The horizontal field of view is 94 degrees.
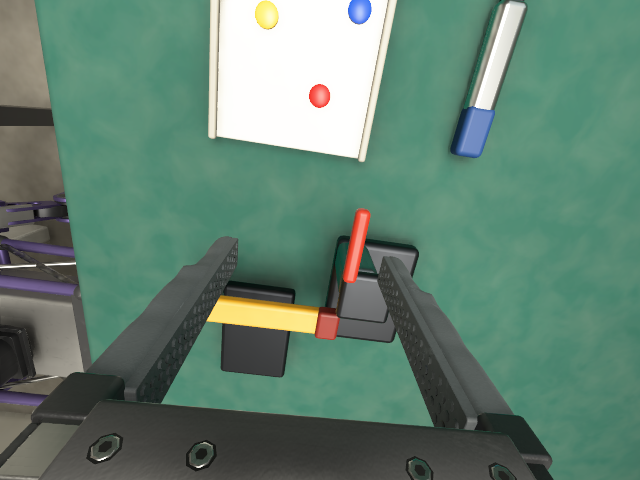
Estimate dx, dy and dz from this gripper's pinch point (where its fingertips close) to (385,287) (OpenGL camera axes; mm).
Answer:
(40, -13, 13)

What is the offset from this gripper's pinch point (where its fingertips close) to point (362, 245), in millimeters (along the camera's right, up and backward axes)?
(37, 7, -51)

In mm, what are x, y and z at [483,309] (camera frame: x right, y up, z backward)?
(224, -95, -405)

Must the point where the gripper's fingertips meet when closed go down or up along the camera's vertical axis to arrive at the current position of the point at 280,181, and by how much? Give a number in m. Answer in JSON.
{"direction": "up", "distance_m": 0.079}

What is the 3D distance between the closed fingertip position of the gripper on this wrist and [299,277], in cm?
22.3

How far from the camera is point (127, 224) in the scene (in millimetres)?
359

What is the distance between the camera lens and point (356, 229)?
0.214m

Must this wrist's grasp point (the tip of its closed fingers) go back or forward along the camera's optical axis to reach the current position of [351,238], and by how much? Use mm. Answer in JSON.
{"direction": "forward", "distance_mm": 51}

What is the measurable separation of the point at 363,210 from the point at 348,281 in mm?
57

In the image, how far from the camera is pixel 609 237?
1.208 ft

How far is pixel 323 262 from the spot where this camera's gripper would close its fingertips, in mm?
212

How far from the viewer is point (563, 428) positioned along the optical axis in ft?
1.605

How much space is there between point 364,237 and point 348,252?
17 millimetres

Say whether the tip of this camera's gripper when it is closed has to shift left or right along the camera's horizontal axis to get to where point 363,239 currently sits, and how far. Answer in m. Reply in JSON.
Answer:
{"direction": "right", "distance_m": 0.038}

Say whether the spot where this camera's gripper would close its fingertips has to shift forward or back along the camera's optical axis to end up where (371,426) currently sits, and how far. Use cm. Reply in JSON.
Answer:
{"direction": "back", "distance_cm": 11.0}

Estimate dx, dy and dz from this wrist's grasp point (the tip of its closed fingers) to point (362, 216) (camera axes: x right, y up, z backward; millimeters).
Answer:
(36, 28, -43)

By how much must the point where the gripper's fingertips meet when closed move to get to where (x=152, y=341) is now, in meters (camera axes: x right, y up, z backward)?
(-0.041, -0.017, 0.085)

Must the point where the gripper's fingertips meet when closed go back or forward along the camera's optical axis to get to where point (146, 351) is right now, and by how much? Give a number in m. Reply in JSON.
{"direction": "back", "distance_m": 0.088}

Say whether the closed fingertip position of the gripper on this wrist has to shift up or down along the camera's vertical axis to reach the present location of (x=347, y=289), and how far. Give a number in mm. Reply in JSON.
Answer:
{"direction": "down", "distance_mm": 33}
